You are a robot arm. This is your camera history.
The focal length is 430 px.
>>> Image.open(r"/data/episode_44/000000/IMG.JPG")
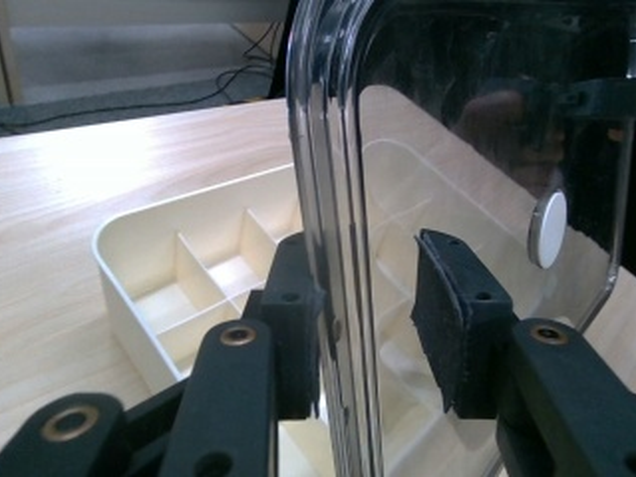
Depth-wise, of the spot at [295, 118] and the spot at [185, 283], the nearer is the spot at [295, 118].
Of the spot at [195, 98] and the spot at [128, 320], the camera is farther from the spot at [195, 98].
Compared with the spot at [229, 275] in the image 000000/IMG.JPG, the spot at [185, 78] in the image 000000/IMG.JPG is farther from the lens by 137 cm.
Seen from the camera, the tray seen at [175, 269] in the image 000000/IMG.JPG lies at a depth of 31 cm.
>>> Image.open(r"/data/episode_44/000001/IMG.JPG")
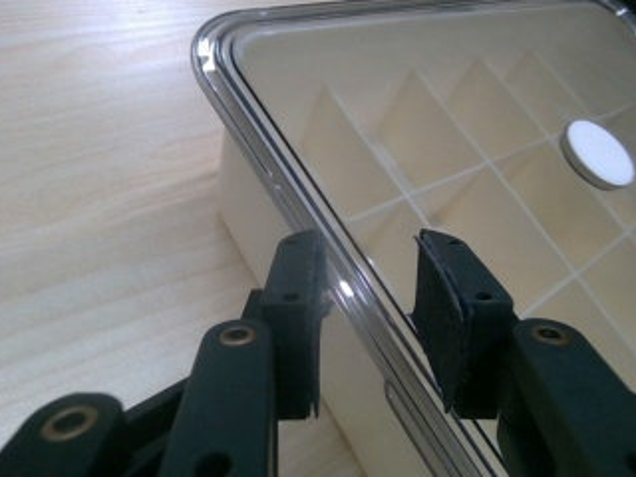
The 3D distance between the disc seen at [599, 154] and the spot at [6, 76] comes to 30 cm.
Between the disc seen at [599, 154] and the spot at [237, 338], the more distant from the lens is the disc seen at [599, 154].
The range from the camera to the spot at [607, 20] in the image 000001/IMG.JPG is 28 cm.
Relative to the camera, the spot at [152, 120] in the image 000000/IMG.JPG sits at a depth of 45 cm.
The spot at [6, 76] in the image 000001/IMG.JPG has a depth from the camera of 20 cm.
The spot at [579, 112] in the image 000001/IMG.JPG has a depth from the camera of 27 cm.
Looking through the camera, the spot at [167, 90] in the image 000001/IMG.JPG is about 22 cm away.
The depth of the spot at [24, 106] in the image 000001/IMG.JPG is 19 cm.
